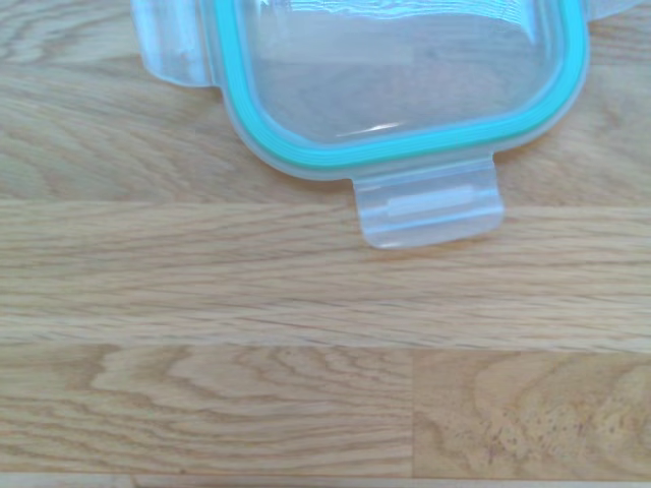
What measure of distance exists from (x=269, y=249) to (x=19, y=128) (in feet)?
0.328

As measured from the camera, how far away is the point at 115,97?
0.221 metres

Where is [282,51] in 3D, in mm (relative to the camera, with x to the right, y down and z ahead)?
(-19, -71, 220)

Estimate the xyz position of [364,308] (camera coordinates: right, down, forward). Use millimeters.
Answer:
(11, 22, 215)

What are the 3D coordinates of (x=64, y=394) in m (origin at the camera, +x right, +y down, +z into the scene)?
(-0.094, 0.051, 0.214)

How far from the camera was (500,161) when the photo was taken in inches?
8.58

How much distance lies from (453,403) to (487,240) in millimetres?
58

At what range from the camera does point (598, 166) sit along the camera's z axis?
21.7 centimetres

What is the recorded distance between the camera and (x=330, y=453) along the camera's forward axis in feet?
0.699

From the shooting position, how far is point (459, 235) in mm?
212

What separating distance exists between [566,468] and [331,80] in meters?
0.159

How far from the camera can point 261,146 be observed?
0.689 feet

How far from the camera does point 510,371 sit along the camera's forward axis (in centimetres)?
21.4

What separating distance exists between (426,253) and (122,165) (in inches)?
4.47

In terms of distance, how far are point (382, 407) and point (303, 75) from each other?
0.121m

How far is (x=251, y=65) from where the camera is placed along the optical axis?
8.52 inches

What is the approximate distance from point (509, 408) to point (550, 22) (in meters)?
0.136

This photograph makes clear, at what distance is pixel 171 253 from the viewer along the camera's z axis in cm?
21.7
